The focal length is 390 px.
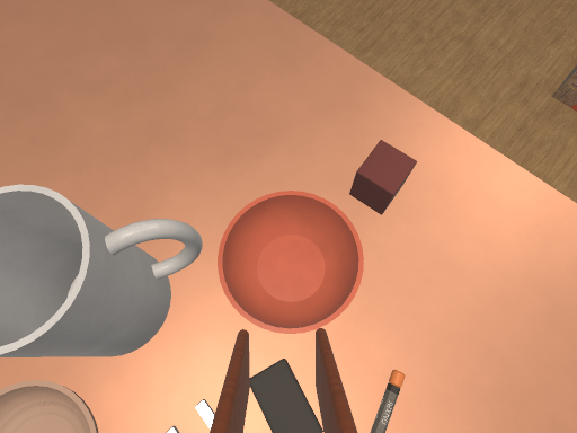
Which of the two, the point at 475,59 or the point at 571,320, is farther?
the point at 475,59

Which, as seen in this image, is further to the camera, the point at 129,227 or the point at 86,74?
the point at 86,74

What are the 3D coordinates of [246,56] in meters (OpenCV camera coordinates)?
(-0.036, -0.135, 0.327)

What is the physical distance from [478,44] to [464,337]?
153.4 centimetres

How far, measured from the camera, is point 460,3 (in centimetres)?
152.6

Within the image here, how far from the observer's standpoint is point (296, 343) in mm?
248

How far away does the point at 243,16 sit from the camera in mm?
343

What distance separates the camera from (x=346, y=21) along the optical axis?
1.51m

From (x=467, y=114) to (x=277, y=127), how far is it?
1.26 metres

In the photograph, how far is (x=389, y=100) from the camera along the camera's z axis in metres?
0.31

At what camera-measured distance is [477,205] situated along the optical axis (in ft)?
0.91

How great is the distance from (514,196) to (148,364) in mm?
277

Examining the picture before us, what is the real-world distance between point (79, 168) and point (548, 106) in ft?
5.08

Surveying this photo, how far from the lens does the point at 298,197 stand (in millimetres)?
251

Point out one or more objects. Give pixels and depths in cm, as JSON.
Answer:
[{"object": "bowl", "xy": [290, 262], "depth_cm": 26.2}, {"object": "block", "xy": [381, 176], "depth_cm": 24.5}, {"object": "mug", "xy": [105, 285], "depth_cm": 17.2}, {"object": "charger", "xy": [283, 400], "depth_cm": 22.2}]

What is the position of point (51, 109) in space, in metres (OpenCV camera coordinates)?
(-0.193, -0.087, 0.314)

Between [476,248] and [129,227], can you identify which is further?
[476,248]

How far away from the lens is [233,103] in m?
0.31
